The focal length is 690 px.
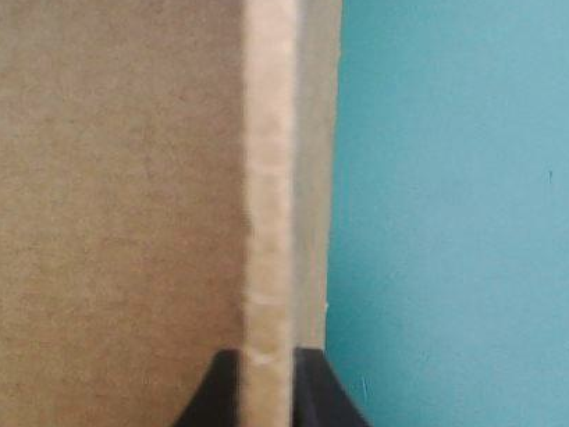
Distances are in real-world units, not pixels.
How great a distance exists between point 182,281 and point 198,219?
1.7cm

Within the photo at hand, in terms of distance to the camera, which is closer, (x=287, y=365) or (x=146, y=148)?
(x=287, y=365)

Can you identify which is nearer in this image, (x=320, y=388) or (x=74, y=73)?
(x=320, y=388)

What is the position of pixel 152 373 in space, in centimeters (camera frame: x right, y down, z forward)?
(-3.4, 4.2, 17.7)

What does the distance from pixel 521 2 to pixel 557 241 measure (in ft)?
0.488

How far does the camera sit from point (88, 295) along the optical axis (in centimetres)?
17.6

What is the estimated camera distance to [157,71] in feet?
0.552

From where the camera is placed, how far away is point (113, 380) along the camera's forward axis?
178mm

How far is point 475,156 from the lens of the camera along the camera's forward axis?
40.3 cm

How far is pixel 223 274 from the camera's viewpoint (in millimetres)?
172

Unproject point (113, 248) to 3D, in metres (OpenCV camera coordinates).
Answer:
(-0.044, 0.009, 0.175)

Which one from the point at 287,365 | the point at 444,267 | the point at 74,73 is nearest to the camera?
the point at 287,365

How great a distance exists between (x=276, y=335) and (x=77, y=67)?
11.5 cm

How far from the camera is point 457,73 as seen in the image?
419mm

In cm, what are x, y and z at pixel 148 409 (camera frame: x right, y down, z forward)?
(-3.6, 5.1, 17.8)

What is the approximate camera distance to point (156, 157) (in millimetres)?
171

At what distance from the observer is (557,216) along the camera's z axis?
0.386 meters

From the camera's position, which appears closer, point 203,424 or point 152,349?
point 203,424

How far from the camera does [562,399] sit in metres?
0.358

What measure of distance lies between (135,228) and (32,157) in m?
0.032

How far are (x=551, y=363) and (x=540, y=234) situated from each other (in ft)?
0.229

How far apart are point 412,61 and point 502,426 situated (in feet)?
0.707

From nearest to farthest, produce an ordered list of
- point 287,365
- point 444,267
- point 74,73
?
point 287,365
point 74,73
point 444,267
